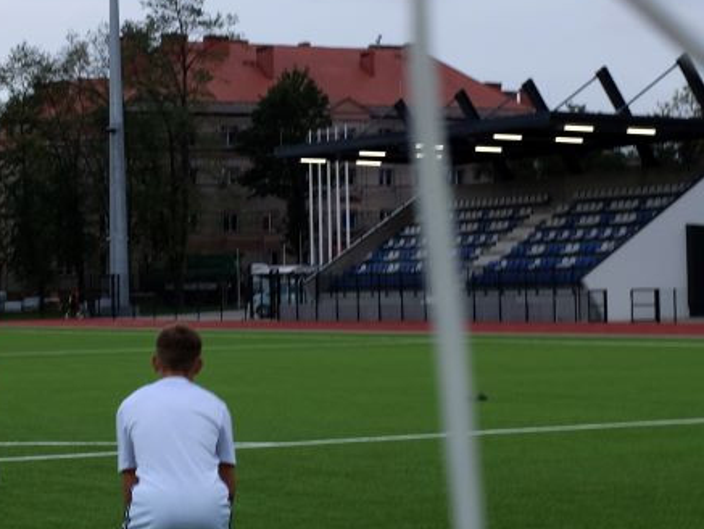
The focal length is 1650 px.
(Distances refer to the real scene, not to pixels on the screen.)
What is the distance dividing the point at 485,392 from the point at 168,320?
3842 cm

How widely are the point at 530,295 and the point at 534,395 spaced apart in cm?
3059

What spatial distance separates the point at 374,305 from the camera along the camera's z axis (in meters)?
54.0

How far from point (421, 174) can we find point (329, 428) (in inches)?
536

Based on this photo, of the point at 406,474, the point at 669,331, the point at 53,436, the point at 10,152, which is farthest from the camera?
the point at 10,152

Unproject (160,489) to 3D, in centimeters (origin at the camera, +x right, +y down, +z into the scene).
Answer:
(-64, 76, 552)

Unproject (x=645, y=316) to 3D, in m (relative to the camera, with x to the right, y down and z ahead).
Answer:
(8.72, 1.58, 50.93)

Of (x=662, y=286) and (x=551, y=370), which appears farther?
(x=662, y=286)

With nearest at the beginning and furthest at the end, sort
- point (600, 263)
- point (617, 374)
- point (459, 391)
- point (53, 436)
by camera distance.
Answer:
point (459, 391), point (53, 436), point (617, 374), point (600, 263)

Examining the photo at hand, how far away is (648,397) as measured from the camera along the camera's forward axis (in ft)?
64.1

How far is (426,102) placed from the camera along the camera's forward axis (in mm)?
2436

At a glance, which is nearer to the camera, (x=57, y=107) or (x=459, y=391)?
(x=459, y=391)

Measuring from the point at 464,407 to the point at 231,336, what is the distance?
1575 inches

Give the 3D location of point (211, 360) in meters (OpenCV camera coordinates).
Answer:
(-2.51, 1.72, 29.66)

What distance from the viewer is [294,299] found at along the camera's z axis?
189 feet

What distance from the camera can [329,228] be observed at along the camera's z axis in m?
63.5

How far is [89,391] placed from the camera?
21327 millimetres

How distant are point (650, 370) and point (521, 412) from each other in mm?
7867

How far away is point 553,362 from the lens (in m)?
27.2

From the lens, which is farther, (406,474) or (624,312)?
(624,312)

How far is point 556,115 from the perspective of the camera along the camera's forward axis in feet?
155

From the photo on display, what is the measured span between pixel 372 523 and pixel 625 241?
42.1 metres

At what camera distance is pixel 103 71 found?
258ft
